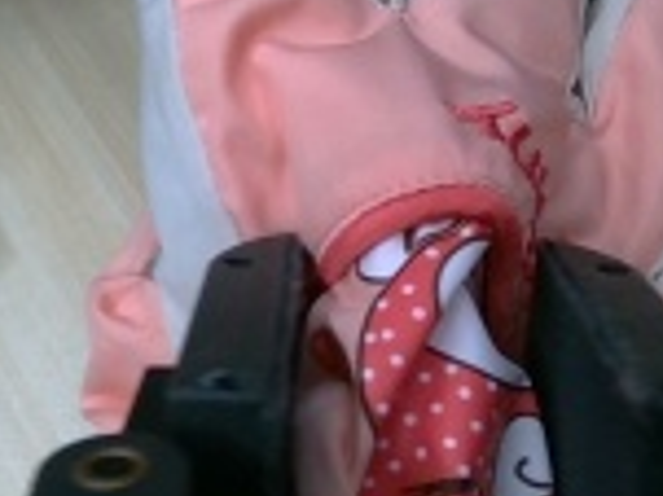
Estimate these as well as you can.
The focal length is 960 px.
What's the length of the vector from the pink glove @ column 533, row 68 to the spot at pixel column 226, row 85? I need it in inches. Approximately 1.5 inches.
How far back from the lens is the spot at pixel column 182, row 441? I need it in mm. Approximately 74 millimeters.
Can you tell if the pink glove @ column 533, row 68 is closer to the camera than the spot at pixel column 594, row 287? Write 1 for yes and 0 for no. 0
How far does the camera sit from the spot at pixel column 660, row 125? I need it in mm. Approximately 119 millimeters.
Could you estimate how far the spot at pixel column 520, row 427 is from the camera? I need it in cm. Approximately 9.5 centimeters.
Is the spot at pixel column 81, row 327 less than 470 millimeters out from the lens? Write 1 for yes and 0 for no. 1
